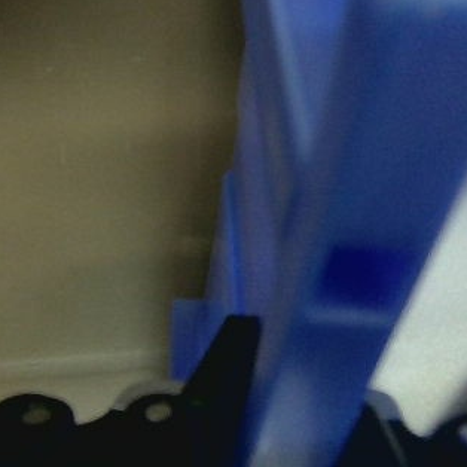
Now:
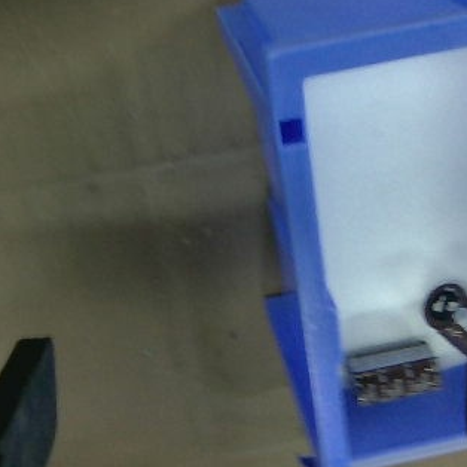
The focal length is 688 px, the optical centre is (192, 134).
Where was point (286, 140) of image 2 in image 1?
moved
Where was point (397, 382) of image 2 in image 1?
out of view
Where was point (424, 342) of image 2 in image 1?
out of view
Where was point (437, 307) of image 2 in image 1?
out of view
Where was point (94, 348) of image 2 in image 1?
out of view
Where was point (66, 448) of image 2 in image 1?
out of view
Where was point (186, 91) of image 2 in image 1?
out of view
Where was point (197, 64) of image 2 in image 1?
out of view
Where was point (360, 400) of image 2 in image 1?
out of view
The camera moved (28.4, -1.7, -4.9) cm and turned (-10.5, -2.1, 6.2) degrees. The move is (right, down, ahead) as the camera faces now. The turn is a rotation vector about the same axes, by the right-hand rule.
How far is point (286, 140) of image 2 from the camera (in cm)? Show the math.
Same point in image 1: it moved, so can't triangulate
Depth ≈ 24.2 cm
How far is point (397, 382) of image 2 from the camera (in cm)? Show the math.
Same point in image 1: out of view, so can't triangulate
Depth ≈ 43.9 cm
